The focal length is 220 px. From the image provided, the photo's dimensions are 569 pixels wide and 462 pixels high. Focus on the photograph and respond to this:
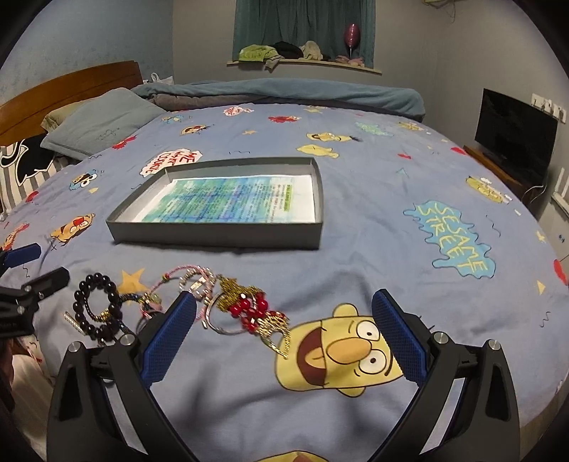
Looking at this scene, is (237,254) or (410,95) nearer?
(237,254)

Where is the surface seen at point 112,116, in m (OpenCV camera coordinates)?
(-0.837, -0.578, 0.719)

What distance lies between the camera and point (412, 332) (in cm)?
6.7

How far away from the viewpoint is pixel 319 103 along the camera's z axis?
103.0 cm

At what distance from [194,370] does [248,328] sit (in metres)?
0.060

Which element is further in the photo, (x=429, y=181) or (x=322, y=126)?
(x=322, y=126)

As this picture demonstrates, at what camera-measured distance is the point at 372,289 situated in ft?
0.588

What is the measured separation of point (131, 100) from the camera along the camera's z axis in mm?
866

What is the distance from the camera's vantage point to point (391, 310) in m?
0.085

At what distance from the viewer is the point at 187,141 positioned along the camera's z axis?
592 millimetres

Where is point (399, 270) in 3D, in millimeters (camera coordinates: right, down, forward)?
(128, 40, 210)

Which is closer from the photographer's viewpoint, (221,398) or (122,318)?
(221,398)

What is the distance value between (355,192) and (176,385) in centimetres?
34.5

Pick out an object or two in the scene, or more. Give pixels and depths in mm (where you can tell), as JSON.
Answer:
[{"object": "wooden headboard", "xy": [71, 85]}, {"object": "shallow grey box", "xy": [221, 235], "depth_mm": 226}, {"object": "dark TV", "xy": [514, 133]}]

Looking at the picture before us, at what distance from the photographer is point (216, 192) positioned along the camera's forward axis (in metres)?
0.349

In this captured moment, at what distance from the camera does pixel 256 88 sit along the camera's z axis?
1.019 m

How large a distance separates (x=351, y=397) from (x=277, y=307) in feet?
0.330

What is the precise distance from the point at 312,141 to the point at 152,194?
1.339ft
